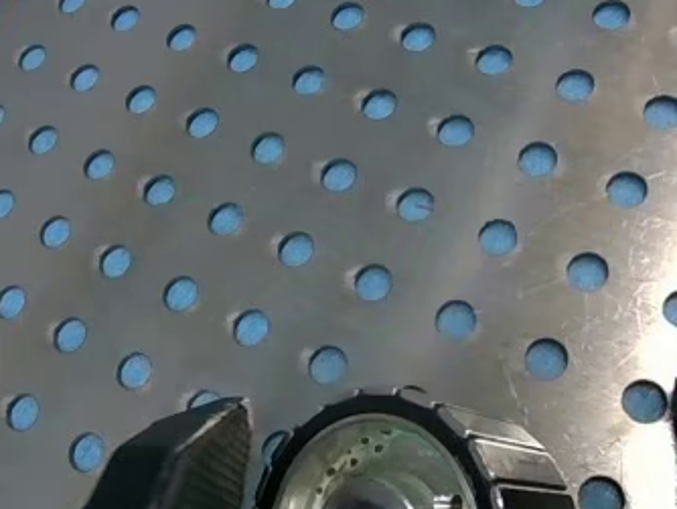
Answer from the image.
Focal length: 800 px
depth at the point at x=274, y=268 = 5.2 inches
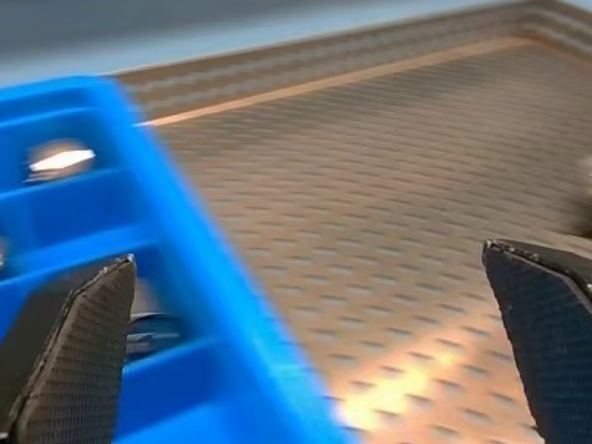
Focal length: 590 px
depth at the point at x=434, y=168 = 15.7 inches
